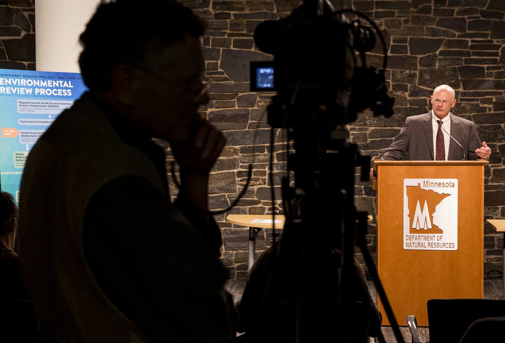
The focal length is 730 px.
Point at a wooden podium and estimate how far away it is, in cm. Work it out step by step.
Pixel: (423, 243)
Edge pixels: (421, 325), (435, 161)
Size in the image = sqrt((435 - 421)^2 + (325 - 161)^2) = 165 px
True size: about 104.6 cm
Depth = focal length * true size / size in the image = 730 * 104.6 / 165 = 462.8 cm
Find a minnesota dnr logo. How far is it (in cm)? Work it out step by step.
Pixel: (430, 214)
Edge pixels: (430, 178), (430, 249)
Size in the image = 249 - 178 = 71 px
True size: about 45.0 cm
Depth = focal length * true size / size in the image = 730 * 45.0 / 71 = 462.7 cm
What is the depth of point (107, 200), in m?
2.153
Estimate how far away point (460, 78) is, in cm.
647.3
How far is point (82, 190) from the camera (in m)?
2.160
